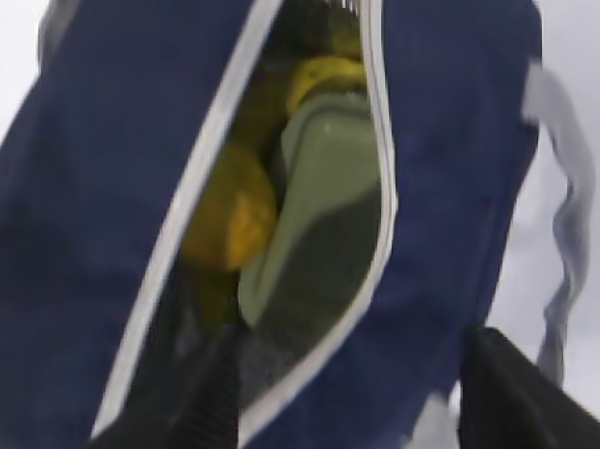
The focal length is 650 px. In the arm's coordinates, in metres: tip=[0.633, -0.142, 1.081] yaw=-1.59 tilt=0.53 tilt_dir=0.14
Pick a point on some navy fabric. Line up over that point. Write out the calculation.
Navy fabric: at (73, 204)
Going straight down, the gripper lands at: (366, 341)
Offset right in the picture ≈ -0.091 m
Offset up in the picture ≈ 0.043 m
Picture right, in the arm's axes = (cos(yaw), sin(yaw)) = (cos(-1.59), sin(-1.59)) = (-0.019, -1.000)
Picture up, in the arm's axes = (-sin(yaw), cos(yaw)) = (1.000, -0.019)
Move = offset right * picture right + offset up * picture up = -0.091 * (-0.019, -1.000) + 0.043 * (1.000, -0.019) = (0.045, 0.090) m
Goal = tip + move = (0.633, -0.142) + (0.045, 0.090) = (0.678, -0.052) m
Distance to move = sqrt(0.045^2 + 0.090^2) = 0.101 m
Lined up before the move (within 0.02 m)? 0.101 >= 0.02, so no
